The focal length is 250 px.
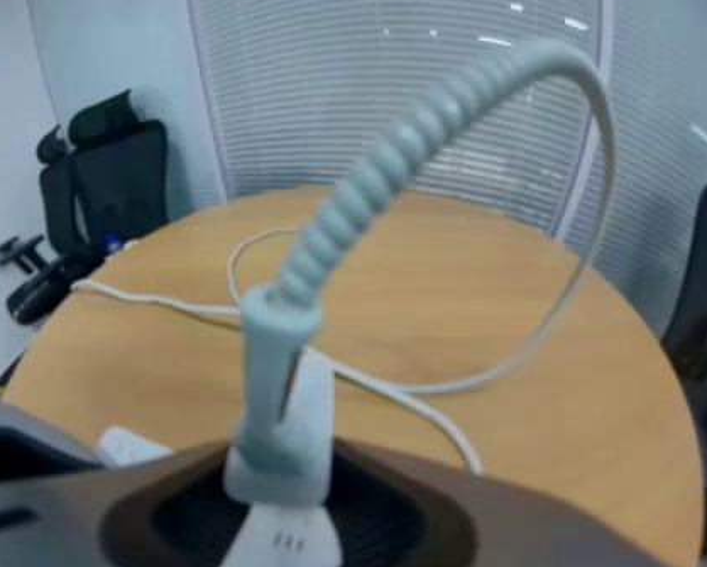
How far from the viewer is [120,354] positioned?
0.641ft

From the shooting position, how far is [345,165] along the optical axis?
0.72 meters

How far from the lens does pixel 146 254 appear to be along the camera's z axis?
14.96 inches

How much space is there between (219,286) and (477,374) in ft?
1.03

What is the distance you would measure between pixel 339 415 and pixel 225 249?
0.33 m

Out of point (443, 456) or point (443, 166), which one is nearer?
point (443, 456)

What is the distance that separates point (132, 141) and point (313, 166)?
68.3 centimetres

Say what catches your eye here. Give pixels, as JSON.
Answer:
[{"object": "charger", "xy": [284, 442]}]

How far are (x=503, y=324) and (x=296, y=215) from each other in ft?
1.33

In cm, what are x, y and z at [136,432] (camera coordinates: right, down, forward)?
(-17.2, 12.0, 13.6)

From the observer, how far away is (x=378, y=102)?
2.004ft

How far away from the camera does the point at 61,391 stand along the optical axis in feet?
0.46

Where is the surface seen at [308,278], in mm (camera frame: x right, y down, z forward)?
(-11, -1, 64)

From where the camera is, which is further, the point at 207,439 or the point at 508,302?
the point at 508,302

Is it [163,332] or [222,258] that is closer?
[163,332]

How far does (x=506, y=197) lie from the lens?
0.66m

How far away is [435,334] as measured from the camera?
266mm

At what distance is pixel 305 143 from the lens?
2.326 ft
